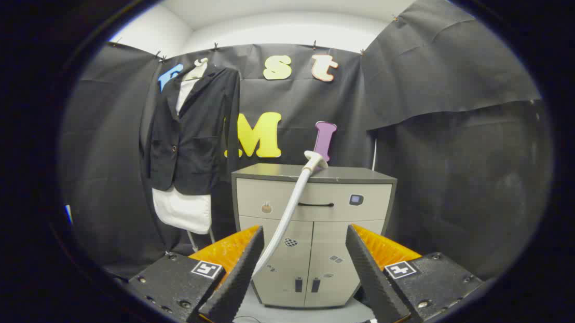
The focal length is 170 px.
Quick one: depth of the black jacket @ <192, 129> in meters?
0.574

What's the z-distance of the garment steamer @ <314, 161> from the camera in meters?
0.531

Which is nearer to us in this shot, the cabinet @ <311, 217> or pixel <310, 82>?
cabinet @ <311, 217>

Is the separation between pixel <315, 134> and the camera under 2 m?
yes

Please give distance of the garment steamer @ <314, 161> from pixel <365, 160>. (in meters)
0.583

